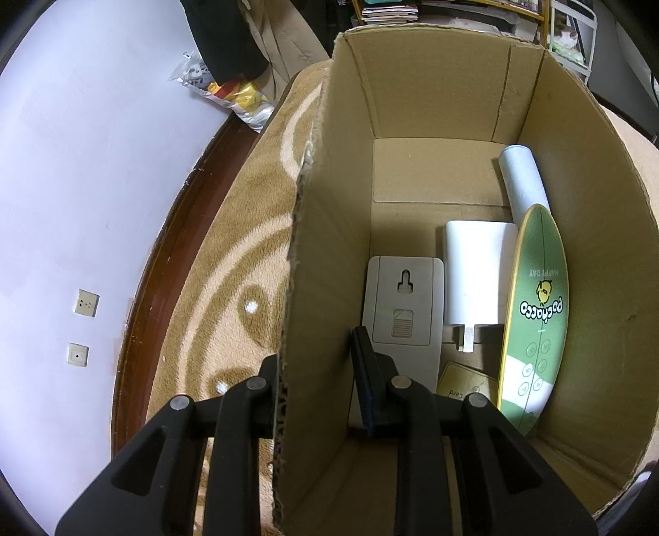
- cardboard box position in the image: (432, 103)
- the spot at pixel (276, 335) distance from lens (cm): 19.0
- white rectangular charger block pixel: (473, 276)
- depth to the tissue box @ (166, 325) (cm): No tissue box in view.
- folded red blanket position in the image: Folded red blanket not visible.
- pixel of the tan patterned carpet: (230, 264)
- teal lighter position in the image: Teal lighter not found.
- the pale blue cylinder z distance from camera (cm): 12.7
